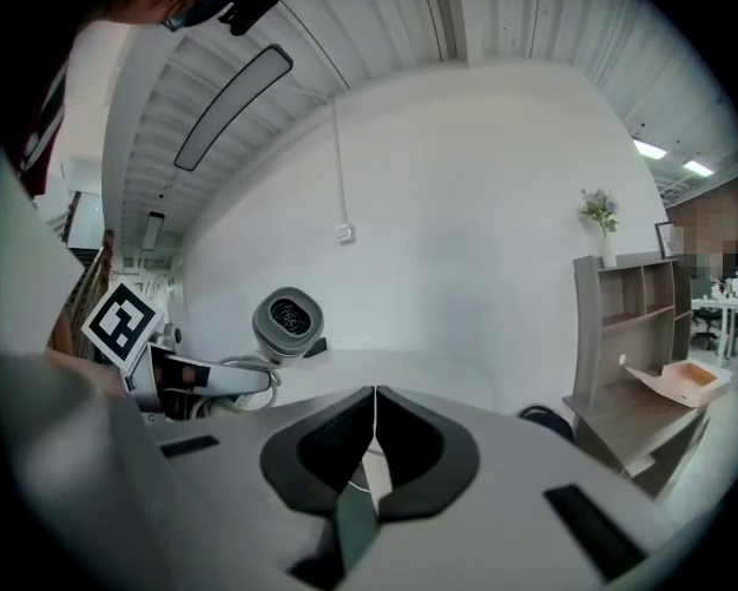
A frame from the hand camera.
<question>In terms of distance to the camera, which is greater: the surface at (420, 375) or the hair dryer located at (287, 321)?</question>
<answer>surface at (420, 375)</answer>
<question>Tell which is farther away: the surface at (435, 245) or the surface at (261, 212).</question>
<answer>surface at (261, 212)</answer>
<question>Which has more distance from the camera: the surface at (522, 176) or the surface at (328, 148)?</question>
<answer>surface at (328, 148)</answer>
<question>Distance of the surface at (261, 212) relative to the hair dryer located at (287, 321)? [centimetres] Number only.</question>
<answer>139.5</answer>
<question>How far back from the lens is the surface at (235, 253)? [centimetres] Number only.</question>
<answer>129.8</answer>
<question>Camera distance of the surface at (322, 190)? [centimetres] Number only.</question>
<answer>92.6</answer>
